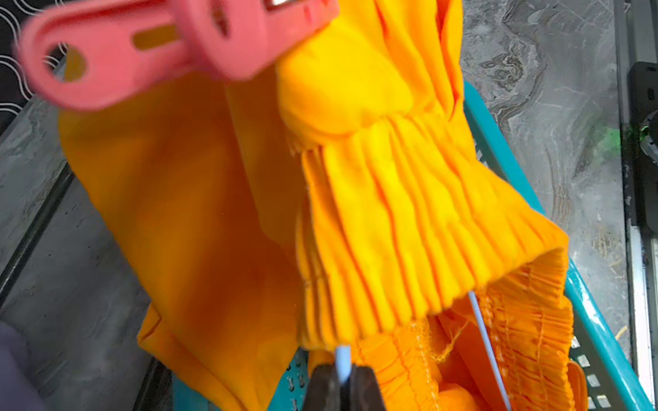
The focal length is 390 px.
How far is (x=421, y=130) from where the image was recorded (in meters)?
0.10

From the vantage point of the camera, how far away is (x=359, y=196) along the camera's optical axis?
0.288ft

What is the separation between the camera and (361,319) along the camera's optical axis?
0.260 ft

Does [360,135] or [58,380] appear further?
[58,380]

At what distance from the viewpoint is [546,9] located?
0.47 metres

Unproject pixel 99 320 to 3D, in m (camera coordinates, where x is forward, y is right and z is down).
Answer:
(0.387, -0.213, 0.099)

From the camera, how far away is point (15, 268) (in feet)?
1.38

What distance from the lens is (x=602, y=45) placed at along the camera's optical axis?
439mm

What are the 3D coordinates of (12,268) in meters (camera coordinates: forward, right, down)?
(0.421, -0.319, 0.058)

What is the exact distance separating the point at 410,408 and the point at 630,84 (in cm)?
42.6

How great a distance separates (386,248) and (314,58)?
0.146ft

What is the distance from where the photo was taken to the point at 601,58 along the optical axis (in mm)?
432

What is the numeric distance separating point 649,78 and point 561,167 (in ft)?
0.50

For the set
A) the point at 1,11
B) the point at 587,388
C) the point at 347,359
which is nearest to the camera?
the point at 347,359

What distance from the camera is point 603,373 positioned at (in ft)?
0.72

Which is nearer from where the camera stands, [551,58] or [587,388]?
[587,388]

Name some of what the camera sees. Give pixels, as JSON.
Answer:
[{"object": "red clothespin", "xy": [189, 22]}]

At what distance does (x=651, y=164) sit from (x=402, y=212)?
16.26 inches
